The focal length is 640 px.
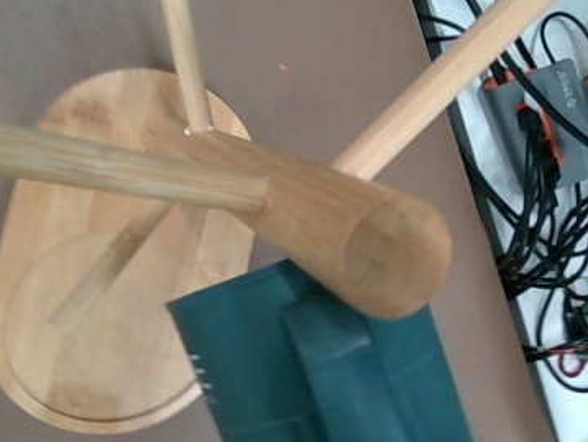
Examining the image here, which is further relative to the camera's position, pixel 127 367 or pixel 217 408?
pixel 127 367

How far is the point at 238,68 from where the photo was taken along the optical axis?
0.394 metres

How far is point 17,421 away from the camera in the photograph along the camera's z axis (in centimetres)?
39.1

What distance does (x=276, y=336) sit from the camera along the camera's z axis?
173mm

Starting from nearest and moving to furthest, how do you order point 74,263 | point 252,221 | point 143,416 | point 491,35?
1. point 491,35
2. point 252,221
3. point 74,263
4. point 143,416

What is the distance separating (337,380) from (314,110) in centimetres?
28.9

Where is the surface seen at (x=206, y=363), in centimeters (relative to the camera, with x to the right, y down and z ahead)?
(-2.5, 4.1, 18.6)

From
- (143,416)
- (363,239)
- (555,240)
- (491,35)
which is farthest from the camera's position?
(555,240)

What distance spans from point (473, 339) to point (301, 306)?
376 mm

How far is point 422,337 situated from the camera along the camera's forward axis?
0.521 feet

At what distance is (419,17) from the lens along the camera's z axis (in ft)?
1.412

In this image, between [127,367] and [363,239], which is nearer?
[363,239]

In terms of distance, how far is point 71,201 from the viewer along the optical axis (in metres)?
0.369

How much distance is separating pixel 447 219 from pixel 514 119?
0.285ft

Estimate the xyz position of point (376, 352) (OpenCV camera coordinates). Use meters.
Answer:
(0.020, 0.031, 0.149)

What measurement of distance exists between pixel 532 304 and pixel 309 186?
17.20 inches

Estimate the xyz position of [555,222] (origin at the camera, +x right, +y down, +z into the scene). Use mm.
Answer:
(210, 1, 491)

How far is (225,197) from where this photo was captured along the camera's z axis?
153mm

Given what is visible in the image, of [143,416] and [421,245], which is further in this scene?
[143,416]

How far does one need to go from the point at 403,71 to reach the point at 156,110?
164mm

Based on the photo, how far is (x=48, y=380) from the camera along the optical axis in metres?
0.383

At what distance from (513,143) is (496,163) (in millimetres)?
26

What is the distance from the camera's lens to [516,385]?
52.5 cm
